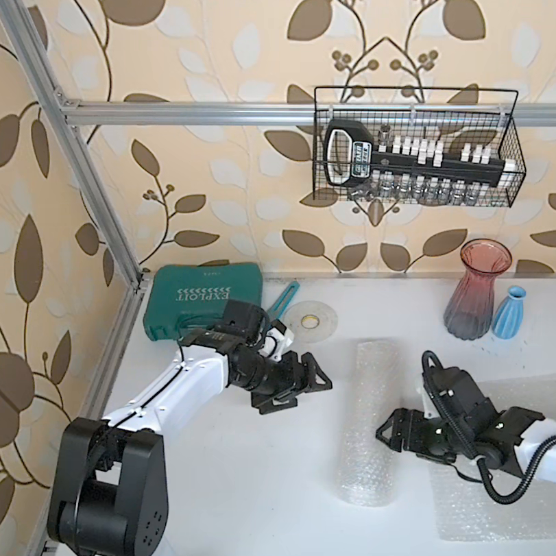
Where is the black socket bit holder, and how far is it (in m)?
(402, 166), 0.852 m
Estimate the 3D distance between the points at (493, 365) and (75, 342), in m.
0.869
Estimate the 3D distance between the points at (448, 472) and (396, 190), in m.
0.515
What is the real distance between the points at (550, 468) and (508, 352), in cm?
53.8
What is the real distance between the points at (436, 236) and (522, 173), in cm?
34.5
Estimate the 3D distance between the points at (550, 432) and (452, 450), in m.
0.169
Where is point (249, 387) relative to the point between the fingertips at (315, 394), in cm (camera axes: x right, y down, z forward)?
-9.3, -2.5, -11.0
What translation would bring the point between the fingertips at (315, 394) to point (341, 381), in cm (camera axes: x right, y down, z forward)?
4.5, -0.6, 15.2
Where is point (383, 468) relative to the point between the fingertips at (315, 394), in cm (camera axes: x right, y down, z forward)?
11.7, 12.0, -3.3
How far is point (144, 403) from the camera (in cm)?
52.6
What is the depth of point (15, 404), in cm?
84.1
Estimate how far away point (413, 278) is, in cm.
124.0
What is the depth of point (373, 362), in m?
0.969
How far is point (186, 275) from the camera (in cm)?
117.2
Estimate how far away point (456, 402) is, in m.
0.680
